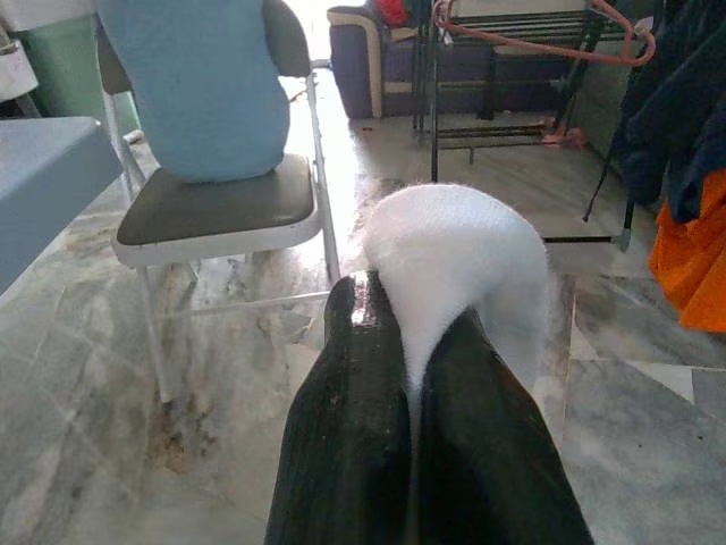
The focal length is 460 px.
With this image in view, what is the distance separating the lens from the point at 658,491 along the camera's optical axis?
81.0cm

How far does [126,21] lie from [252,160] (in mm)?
317

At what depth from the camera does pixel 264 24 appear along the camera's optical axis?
895 millimetres

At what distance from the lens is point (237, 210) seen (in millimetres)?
832

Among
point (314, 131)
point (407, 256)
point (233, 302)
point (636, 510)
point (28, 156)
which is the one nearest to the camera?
point (407, 256)

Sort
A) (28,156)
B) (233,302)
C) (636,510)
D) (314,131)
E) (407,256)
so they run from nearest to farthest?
(407,256) < (28,156) < (636,510) < (314,131) < (233,302)

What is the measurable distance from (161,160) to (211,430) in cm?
55.5

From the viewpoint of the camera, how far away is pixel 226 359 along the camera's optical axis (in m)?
1.09

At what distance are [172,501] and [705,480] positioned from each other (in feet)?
3.17

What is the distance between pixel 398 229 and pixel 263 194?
831 millimetres

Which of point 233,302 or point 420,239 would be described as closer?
point 420,239

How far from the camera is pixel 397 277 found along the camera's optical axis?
0.242ft

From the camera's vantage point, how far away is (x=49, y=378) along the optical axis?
1071 millimetres

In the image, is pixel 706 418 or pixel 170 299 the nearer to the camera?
pixel 706 418

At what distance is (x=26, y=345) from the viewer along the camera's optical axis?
3.796ft

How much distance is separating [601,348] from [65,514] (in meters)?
1.16

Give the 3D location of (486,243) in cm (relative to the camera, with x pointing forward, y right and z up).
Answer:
(8.0, 2.0, 0.5)

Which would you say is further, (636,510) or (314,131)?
(314,131)

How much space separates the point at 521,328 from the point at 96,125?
0.35 meters

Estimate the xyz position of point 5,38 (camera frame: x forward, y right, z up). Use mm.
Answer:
(1676, -1329, 857)

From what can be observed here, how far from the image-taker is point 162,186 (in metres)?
0.92

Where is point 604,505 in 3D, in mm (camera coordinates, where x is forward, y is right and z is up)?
(792, 408, -404)

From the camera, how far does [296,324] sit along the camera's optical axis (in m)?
1.18
